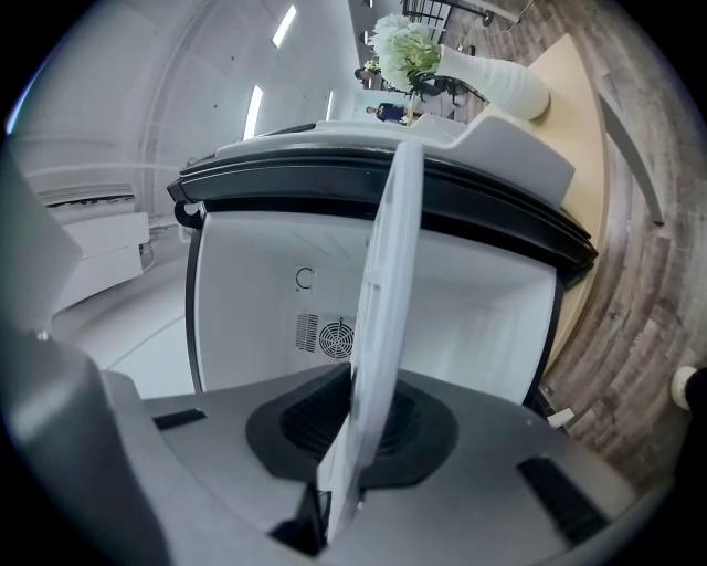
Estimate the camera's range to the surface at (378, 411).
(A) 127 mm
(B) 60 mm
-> B
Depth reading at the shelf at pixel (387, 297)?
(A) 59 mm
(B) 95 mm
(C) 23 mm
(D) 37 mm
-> A
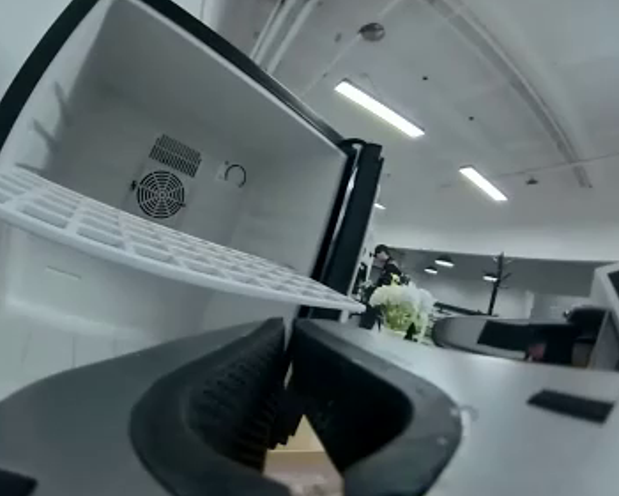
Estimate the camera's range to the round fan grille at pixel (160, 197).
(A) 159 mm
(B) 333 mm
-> B
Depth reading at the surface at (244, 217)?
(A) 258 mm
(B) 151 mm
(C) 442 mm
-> C
